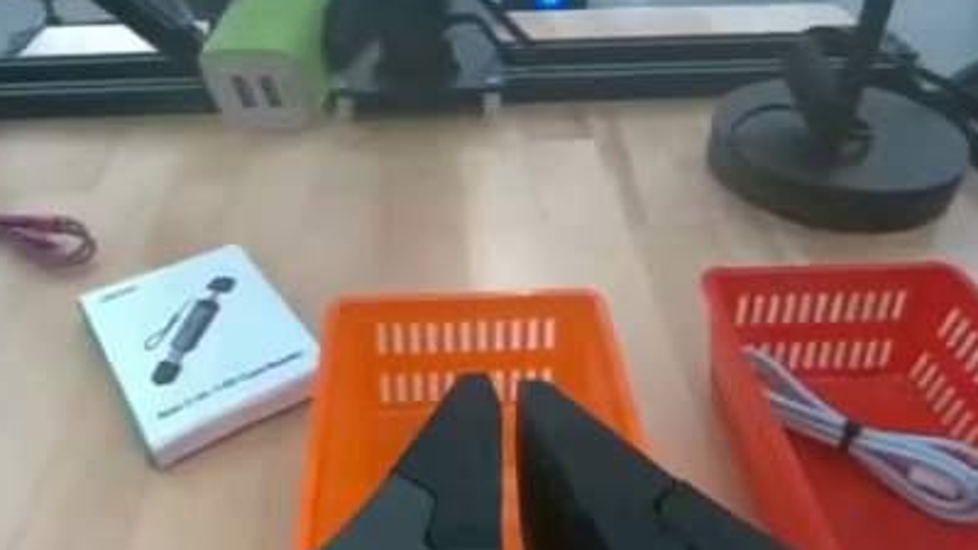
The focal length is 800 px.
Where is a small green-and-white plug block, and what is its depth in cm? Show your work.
Position in the image: (265, 62)
Edge pixels: (204, 51), (321, 51)
Apparent size = 321 - 204 = 117 px
Actual size ≈ 3.5 cm
Distance from the camera = focal length × actual size / apparent size = 800 × 3.5 / 117 = 23.9 cm
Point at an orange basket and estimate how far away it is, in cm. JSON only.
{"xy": [404, 343], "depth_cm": 33.5}
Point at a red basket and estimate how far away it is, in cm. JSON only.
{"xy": [888, 333], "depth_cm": 35.6}
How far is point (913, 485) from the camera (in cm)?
30.5
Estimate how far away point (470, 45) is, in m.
0.597
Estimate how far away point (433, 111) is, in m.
0.582
